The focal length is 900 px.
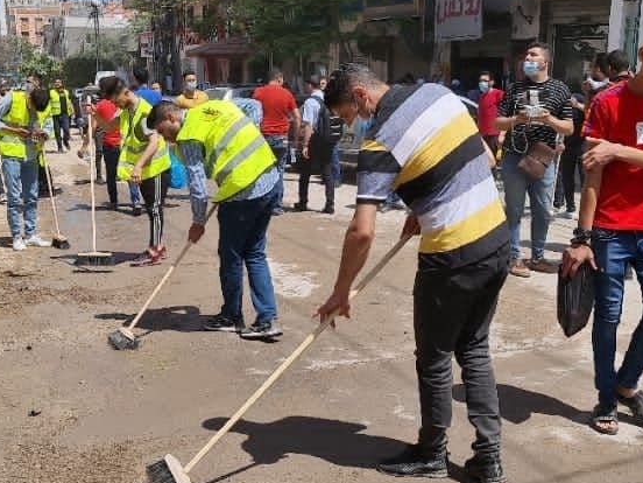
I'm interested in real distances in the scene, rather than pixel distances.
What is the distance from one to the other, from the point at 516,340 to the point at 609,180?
2046mm

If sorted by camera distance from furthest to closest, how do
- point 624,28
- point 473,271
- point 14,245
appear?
1. point 624,28
2. point 14,245
3. point 473,271

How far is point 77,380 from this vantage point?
539 cm

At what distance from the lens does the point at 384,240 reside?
9894mm

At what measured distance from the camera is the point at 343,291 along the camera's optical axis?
3677mm

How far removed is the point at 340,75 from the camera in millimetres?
3805

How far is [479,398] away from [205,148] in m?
2.87

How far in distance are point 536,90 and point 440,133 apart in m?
4.01

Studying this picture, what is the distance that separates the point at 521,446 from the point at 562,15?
16267mm

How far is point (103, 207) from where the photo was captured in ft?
42.0

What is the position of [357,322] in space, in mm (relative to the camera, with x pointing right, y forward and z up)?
(257, 6518, -586)

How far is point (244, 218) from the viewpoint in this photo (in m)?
5.94

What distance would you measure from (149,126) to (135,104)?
9.41 feet

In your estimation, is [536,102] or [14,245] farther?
[14,245]

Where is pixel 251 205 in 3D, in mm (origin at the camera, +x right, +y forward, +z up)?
(-460, 5918, 231)

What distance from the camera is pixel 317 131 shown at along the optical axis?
11.9 meters

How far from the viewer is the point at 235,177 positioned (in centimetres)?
582

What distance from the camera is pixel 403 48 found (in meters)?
25.6

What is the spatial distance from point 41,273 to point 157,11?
2362 centimetres

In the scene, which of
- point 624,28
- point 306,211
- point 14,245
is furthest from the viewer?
point 624,28

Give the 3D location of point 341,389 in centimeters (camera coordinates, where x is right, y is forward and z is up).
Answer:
(12, 513, -84)

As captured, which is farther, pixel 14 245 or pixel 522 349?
pixel 14 245

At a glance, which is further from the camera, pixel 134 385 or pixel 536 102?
pixel 536 102
